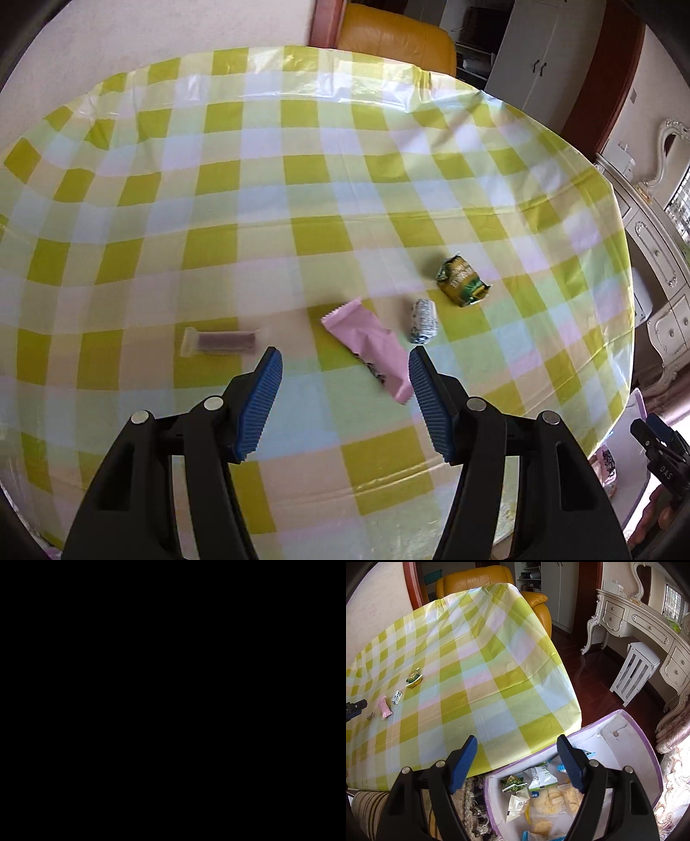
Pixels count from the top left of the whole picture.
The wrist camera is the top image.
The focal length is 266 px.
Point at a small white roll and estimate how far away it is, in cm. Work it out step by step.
Pixel: (422, 322)
Opposite edges: (411, 321), (438, 322)
Apparent size = sqrt((438 - 411)^2 + (322 - 321)^2) = 27 px
Actual size: about 2.2 cm
Distance from the camera = focal length * actual size / apparent size = 266 * 2.2 / 27 = 21.7 cm
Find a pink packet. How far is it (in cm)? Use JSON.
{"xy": [369, 347], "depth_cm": 18.3}
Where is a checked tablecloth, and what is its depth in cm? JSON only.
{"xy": [301, 172], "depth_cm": 31.1}
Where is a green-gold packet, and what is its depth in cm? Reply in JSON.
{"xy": [463, 280], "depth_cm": 23.3}
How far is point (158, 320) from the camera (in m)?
0.183
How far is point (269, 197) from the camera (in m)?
0.284
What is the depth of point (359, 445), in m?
0.159
